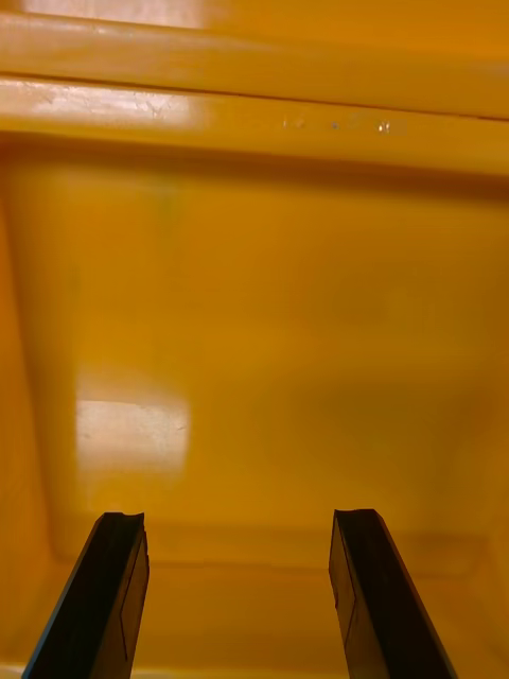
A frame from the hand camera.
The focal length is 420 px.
I'd like the distance from the camera to the spot at <154, 142>. Measure in inches.
5.1 inches

Tell me the distance between the camera and the yellow bin seen at <264, 318>. Measure in inches.
8.7 inches

Between the spot at <204, 21> and the spot at <210, 579>, which is at greater depth?
the spot at <210, 579>

What's the distance from my viewpoint to the spot at <28, 216>? Measure in inches.
7.9 inches

Which is farther out, the spot at <320, 590> or the spot at <228, 344>?
the spot at <320, 590>

How far from the camera would you say the spot at <177, 445> is? Measure in inches.
9.9 inches

